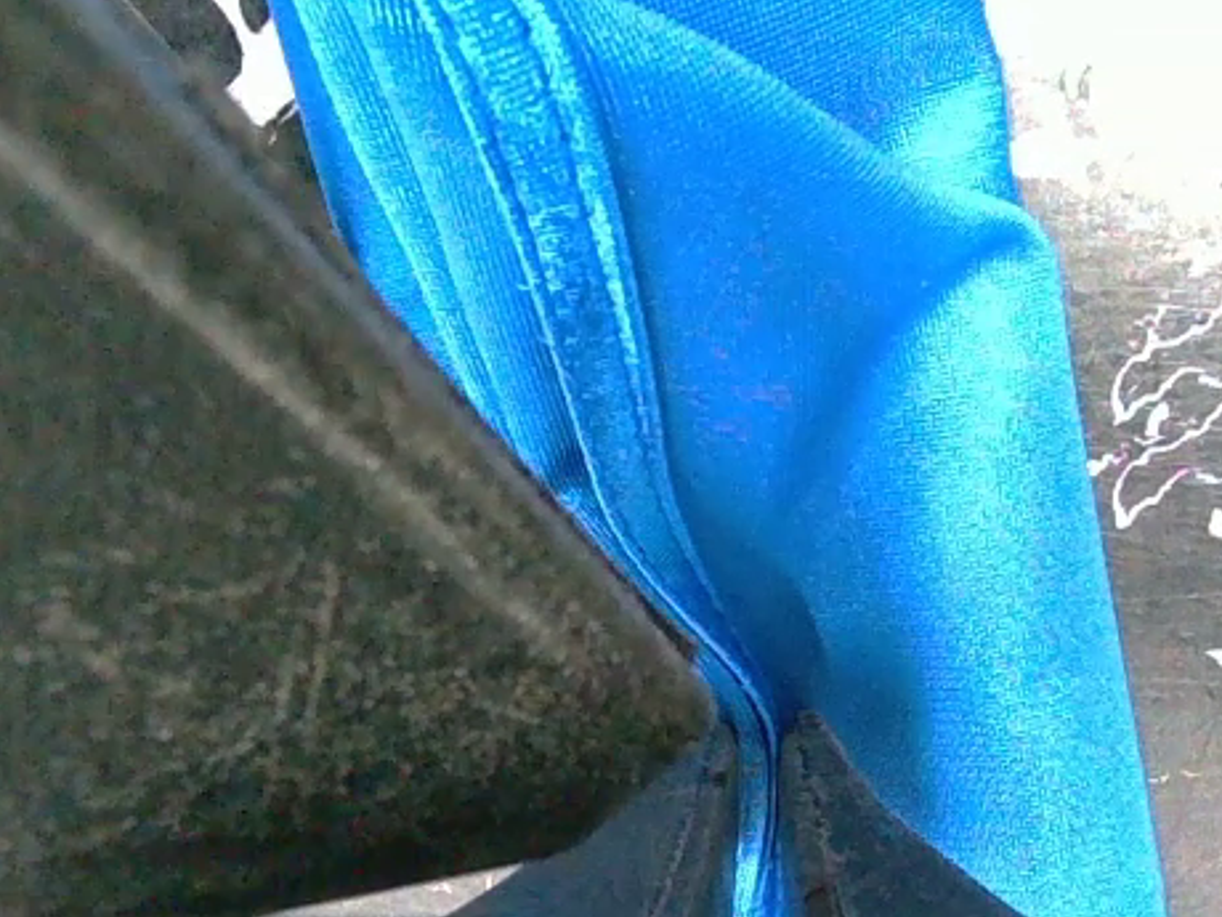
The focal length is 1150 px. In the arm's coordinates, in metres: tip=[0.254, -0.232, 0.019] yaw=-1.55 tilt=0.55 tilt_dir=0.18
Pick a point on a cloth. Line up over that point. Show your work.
Cloth: pixel (657, 136)
Going straight down, the gripper lands at: (760, 701)
Gap right in the picture: about -0.012 m
Gap up in the picture: about 0.071 m
Picture right, in the arm's axes = (cos(yaw), sin(yaw)) = (cos(-1.55), sin(-1.55)) = (0.021, -1.000)
Picture up, in the arm's axes = (-sin(yaw), cos(yaw)) = (1.000, 0.021)
Move = gap right * picture right + gap up * picture up = -0.012 * (0.021, -1.000) + 0.071 * (1.000, 0.021) = (0.071, 0.013) m
Goal = tip + move = (0.254, -0.232) + (0.071, 0.013) = (0.325, -0.219) m
Length of the move = sqrt(0.071^2 + 0.013^2) = 0.072 m
Lined up already (within 0.02 m)? 0.072 >= 0.02, so no
